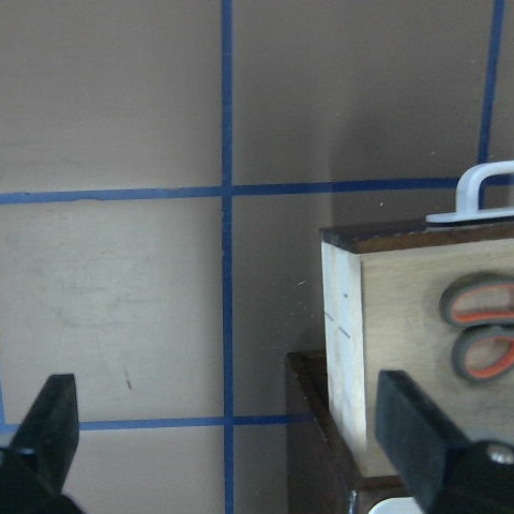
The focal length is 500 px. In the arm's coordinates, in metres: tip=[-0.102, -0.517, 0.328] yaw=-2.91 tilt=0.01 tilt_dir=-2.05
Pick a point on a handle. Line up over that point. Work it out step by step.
Handle: pixel (468, 211)
Going straight down, the gripper lands at: (208, 228)
Offset right in the image: about 0.171 m
Offset up in the image: about 0.028 m
Image right, in the arm's axes = (cos(yaw), sin(yaw)) = (cos(-2.91), sin(-2.91)) = (-0.973, -0.230)
Image up, in the arm's axes = (-sin(yaw), cos(yaw)) = (0.230, -0.973)
Move = offset right * image right + offset up * image up = 0.171 * (-0.973, -0.230) + 0.028 * (0.230, -0.973) = (-0.160, -0.067) m
Target = tip + move = (-0.102, -0.517) + (-0.160, -0.067) = (-0.262, -0.584) m
Length of the move = sqrt((-0.160)^2 + (-0.067)^2) = 0.173 m
Lined up before the move (within 0.02 m)? 0.173 >= 0.02, so no
